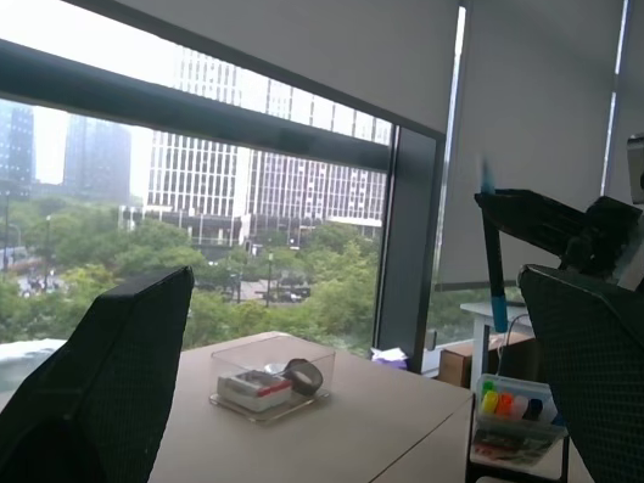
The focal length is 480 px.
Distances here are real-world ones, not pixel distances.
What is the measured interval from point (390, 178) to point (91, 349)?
1.46 meters

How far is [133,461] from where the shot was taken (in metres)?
0.07

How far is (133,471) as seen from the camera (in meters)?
0.07

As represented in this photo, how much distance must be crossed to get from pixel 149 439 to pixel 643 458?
70 millimetres

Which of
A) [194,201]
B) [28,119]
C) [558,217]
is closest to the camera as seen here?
[558,217]

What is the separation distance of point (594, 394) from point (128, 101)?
95.8 centimetres

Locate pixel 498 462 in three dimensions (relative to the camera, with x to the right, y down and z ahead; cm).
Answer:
(15.9, 19.9, 43.0)

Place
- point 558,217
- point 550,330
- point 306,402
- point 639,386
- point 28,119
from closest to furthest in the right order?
1. point 639,386
2. point 550,330
3. point 558,217
4. point 306,402
5. point 28,119

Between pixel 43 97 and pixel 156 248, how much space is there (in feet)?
1.11

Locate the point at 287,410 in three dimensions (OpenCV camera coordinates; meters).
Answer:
(-0.039, 0.204, 0.580)

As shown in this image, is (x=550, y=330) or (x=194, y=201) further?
(x=194, y=201)

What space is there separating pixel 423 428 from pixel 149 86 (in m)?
0.77

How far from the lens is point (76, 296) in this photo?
884 millimetres

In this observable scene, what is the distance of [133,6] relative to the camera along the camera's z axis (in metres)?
0.75

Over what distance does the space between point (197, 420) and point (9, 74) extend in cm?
62.0

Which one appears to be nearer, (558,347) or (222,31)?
(558,347)

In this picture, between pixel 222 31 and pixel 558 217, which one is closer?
pixel 558 217

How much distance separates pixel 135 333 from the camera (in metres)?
0.07

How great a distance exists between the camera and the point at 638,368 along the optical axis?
0.07m

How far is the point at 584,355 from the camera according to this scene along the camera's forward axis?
0.08 metres

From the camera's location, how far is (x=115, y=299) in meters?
0.07

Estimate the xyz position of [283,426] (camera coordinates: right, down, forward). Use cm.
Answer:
(-4.2, 20.9, 54.1)

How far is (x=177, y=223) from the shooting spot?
100.0 cm
